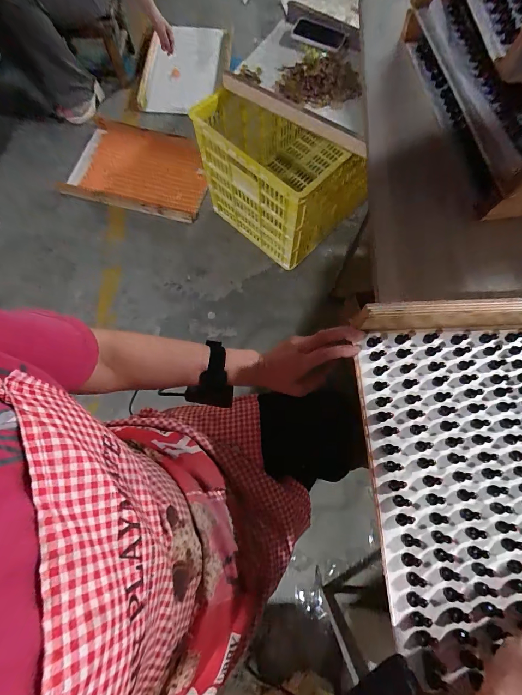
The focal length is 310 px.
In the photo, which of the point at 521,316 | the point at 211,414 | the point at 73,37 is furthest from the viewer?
the point at 73,37

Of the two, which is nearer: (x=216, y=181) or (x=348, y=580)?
(x=348, y=580)

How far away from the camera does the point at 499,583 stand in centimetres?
29.0

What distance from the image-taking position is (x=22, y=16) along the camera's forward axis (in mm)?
1054

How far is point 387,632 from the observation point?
0.806 m

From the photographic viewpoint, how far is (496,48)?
1.092ft

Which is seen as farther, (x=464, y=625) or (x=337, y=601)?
(x=337, y=601)

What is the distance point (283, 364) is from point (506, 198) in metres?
0.349

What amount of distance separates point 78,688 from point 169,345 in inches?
11.89

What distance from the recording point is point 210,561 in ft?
1.176

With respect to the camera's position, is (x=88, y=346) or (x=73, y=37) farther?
(x=73, y=37)

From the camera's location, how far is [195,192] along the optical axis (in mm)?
1231

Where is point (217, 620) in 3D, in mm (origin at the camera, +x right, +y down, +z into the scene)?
(-51, 323, 361)

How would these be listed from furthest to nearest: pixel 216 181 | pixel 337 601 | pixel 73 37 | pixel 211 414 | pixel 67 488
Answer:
pixel 73 37
pixel 216 181
pixel 337 601
pixel 211 414
pixel 67 488

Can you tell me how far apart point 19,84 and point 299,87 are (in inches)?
40.39

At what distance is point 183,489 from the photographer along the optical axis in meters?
0.382

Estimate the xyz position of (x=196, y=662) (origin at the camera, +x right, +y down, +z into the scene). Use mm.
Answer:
(-68, 335, 325)

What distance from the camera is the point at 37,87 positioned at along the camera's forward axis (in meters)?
1.180

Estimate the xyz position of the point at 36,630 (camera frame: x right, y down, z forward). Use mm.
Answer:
(-109, 139, 153)

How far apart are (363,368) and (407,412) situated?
6.9 cm

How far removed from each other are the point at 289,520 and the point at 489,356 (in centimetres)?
36.7

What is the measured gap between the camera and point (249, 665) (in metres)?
0.739

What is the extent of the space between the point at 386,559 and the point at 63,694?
0.269m
